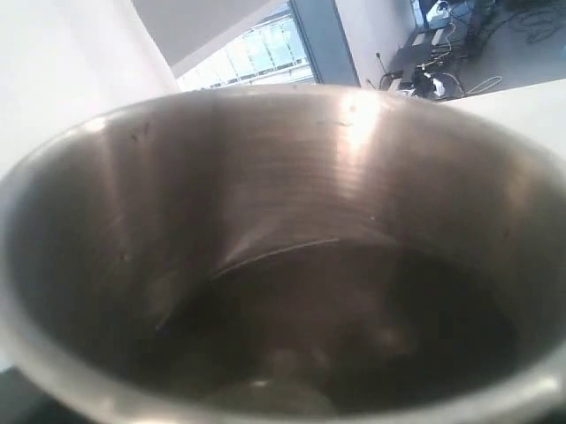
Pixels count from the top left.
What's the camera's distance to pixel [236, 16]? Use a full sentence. The estimated depth of pixel [236, 16] from the camera is 1.443 metres.
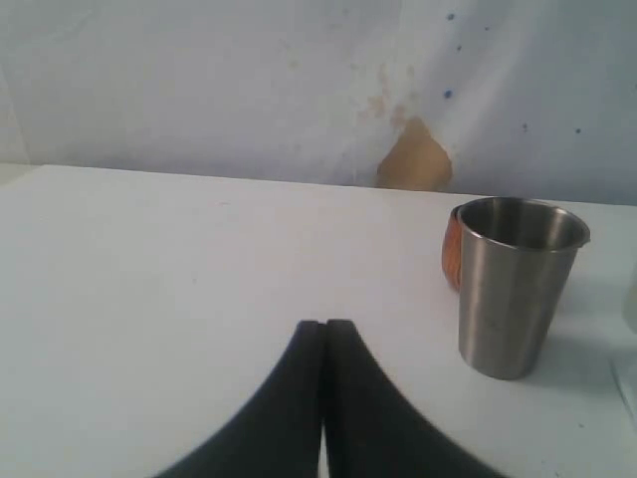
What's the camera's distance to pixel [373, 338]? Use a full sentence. The estimated depth of pixel [373, 338] from the camera is 0.411 metres.
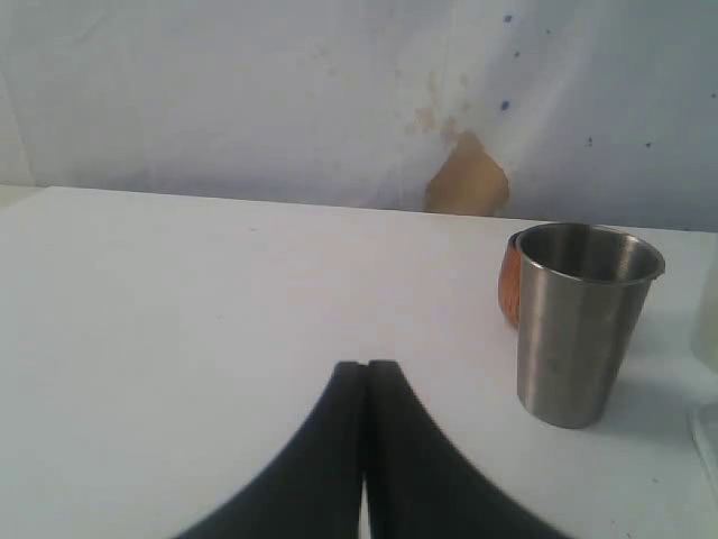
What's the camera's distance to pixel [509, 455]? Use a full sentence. The estimated depth of pixel [509, 455] from the camera is 0.350 metres.
